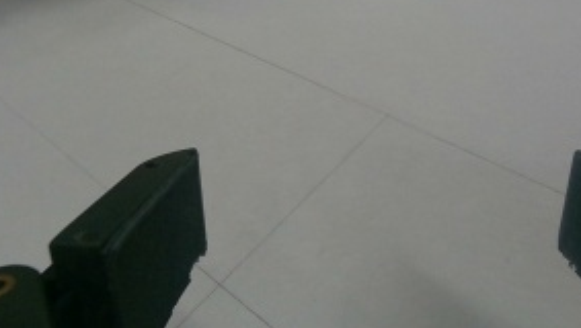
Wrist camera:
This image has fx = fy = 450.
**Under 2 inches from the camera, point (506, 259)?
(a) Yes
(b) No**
b

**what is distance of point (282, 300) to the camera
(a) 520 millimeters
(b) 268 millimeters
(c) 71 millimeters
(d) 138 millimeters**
d

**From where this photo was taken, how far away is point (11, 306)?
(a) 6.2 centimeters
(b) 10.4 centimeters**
a

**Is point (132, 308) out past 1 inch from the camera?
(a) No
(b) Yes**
b

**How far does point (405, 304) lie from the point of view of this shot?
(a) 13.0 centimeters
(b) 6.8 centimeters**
a

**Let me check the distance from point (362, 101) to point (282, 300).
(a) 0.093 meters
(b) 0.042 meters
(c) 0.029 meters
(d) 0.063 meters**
a

